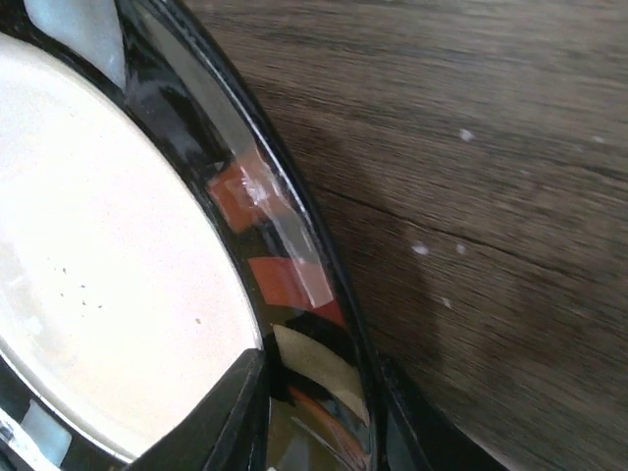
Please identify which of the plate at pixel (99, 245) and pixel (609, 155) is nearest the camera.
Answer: pixel (609, 155)
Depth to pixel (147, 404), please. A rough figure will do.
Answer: 136 mm
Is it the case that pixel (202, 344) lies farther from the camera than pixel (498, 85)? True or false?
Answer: true
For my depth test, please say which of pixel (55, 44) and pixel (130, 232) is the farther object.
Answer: pixel (130, 232)
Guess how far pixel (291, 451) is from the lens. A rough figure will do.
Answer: 95 mm
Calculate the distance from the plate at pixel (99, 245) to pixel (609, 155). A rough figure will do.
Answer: 135 mm
